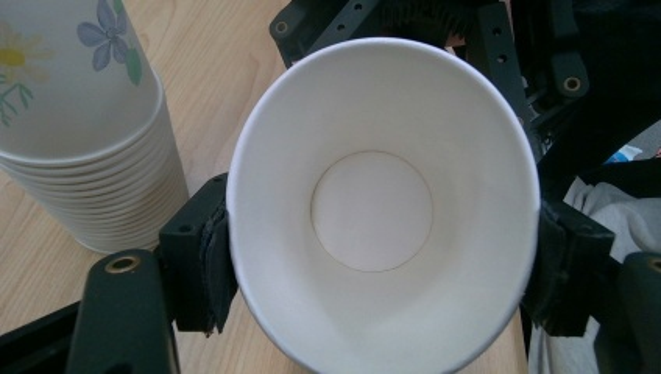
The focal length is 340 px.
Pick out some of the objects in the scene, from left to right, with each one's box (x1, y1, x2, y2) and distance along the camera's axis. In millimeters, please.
stacked floral paper cup: [0, 0, 189, 252]; 125 mm
gray cloth: [528, 179, 661, 374]; 257 mm

